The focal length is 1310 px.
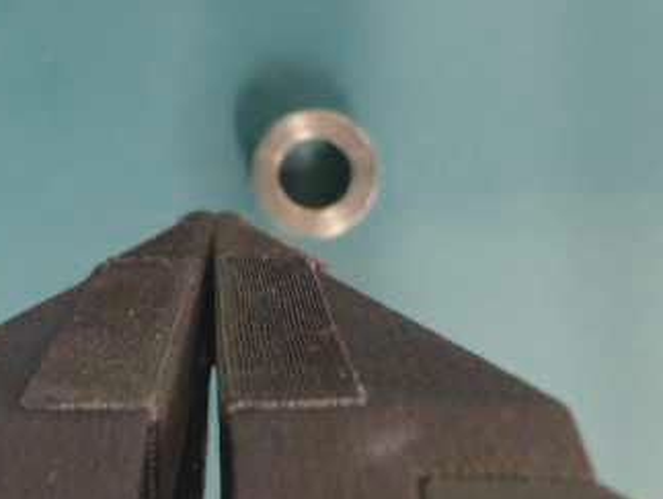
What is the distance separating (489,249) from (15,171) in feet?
0.318

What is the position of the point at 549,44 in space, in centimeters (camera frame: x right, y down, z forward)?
(4.3, -4.0, 25.8)

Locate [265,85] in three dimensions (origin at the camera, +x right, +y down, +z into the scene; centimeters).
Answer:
(-1.3, -3.2, 25.7)

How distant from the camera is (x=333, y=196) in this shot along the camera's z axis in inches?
10.42

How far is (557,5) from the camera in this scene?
0.842 ft

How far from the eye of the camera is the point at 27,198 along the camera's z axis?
0.259 m

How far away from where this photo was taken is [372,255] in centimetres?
26.6

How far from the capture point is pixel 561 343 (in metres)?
0.274

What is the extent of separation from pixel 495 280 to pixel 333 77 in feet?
0.175

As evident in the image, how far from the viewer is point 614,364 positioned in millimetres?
275

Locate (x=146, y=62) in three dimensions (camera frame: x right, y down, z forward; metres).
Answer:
(-0.036, -0.037, 0.255)

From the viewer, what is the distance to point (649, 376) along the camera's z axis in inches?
10.87

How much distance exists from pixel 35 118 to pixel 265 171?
47mm

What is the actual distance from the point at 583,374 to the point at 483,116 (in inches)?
2.31

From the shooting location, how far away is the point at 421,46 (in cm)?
25.7

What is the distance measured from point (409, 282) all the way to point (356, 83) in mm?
42

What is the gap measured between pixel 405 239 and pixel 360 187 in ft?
0.052

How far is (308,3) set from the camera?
25.4 cm
